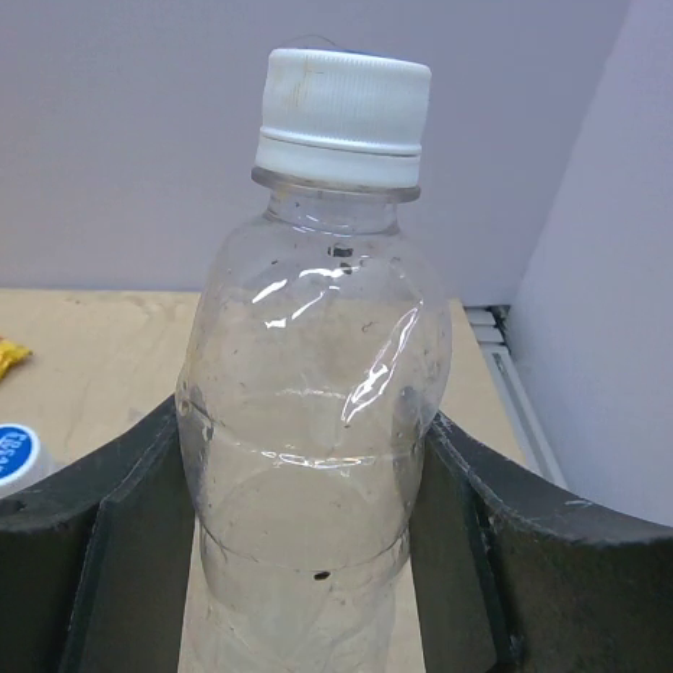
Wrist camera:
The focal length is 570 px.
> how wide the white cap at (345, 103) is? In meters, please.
roughly 0.030 m
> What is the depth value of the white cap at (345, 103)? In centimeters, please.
That's 9.5 cm.
